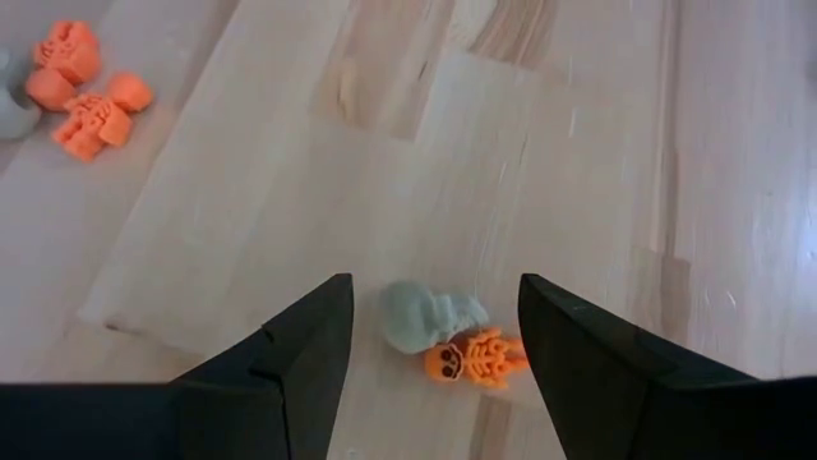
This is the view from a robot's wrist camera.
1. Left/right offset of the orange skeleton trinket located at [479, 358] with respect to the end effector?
right: 0.5 in
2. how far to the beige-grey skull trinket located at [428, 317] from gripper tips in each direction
left: 0.2 in / down: 0.5 in / forward: 0.4 in
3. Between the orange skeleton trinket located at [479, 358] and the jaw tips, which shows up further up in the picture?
the jaw tips
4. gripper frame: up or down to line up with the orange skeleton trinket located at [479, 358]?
down
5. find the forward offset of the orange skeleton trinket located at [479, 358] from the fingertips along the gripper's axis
0.3 in
